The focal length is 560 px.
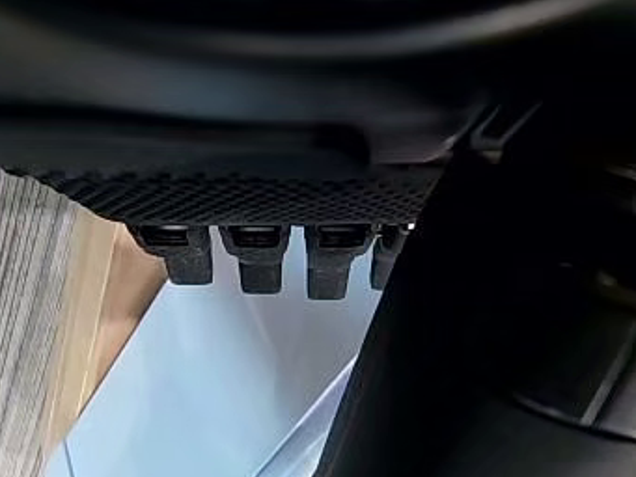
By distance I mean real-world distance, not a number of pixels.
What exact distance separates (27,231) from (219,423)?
39.4 cm

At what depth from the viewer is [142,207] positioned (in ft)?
0.302

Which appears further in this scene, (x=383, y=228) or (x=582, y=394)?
(x=383, y=228)

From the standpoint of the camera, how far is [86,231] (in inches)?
23.01

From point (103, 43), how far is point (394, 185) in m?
0.038

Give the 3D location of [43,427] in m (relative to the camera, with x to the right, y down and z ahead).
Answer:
(-0.389, 0.266, 0.753)

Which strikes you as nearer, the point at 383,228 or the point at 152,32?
the point at 152,32

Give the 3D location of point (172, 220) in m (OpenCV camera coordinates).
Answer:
(-0.025, -0.003, 0.099)

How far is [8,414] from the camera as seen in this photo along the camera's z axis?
0.721 meters

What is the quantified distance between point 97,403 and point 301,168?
1.790 feet

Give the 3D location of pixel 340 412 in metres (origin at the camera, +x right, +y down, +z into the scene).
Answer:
(0.003, 0.022, 0.069)

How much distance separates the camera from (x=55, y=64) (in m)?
0.048

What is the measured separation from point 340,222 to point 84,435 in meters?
0.522

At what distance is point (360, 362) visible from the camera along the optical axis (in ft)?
0.207

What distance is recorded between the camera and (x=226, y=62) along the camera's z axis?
0.155 ft

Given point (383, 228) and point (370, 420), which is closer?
point (370, 420)

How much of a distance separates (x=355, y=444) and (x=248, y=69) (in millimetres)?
40

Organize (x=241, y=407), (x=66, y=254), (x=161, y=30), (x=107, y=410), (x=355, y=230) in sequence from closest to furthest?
(x=161, y=30) < (x=355, y=230) < (x=241, y=407) < (x=107, y=410) < (x=66, y=254)

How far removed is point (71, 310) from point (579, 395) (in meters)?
0.635

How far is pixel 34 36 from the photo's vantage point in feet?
0.152

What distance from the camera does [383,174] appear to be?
6.4 centimetres

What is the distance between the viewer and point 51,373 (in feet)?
2.361

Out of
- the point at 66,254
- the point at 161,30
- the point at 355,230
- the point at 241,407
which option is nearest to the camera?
the point at 161,30
